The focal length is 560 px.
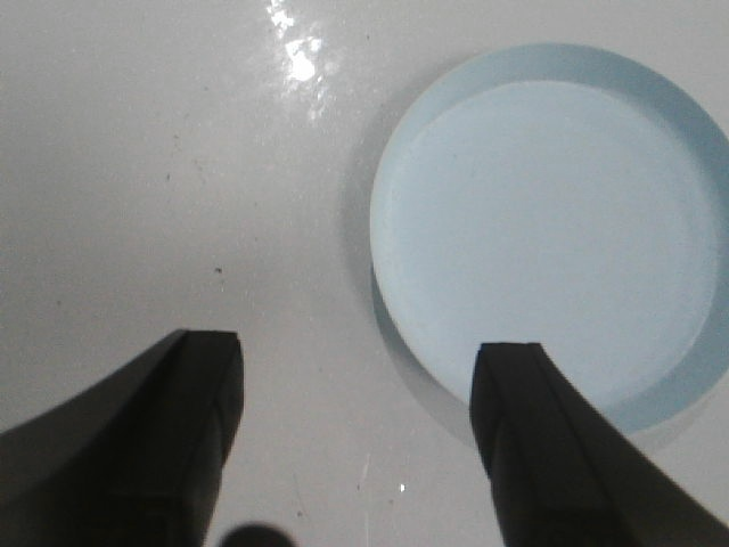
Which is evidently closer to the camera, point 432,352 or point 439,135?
point 432,352

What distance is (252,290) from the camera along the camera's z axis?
0.873ft

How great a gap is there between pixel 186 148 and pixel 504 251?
16.5 centimetres

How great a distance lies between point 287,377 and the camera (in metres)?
0.259

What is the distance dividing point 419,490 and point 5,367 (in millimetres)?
195

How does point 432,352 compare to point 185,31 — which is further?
point 185,31

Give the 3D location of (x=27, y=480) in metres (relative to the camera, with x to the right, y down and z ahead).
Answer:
(-0.040, 0.027, 0.066)

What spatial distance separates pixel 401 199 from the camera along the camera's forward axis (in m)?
0.278

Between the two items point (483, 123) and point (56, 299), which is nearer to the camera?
point (56, 299)

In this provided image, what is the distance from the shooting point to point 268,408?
10.08 inches

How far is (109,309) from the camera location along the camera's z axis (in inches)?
10.29

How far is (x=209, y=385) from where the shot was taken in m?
0.094

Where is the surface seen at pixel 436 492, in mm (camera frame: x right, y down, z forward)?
(32, 110, 252)

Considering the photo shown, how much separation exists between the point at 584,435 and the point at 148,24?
0.290m

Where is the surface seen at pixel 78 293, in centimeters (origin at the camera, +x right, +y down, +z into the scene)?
(-13.4, 2.1, 26.2)

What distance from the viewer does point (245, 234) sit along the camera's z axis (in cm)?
27.1

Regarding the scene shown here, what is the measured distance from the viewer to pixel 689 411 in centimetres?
26.5

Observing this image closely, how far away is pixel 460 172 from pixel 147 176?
15.5cm

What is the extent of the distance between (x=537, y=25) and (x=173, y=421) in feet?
0.942

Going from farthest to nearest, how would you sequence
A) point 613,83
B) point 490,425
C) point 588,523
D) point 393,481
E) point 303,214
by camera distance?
point 613,83 > point 303,214 > point 393,481 > point 490,425 > point 588,523

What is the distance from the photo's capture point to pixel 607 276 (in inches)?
10.84

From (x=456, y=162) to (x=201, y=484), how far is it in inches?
8.95

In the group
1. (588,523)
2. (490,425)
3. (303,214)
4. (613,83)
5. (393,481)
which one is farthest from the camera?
(613,83)
